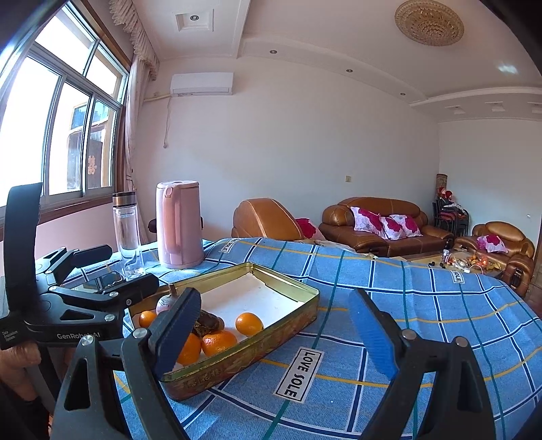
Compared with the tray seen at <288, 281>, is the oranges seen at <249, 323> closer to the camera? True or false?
True

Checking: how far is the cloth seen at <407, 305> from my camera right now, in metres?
Approx. 0.33 m

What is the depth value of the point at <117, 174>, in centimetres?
Approx. 171 cm

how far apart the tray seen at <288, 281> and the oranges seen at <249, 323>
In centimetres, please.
Approx. 14 cm

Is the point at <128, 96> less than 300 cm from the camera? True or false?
True

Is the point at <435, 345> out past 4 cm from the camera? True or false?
True

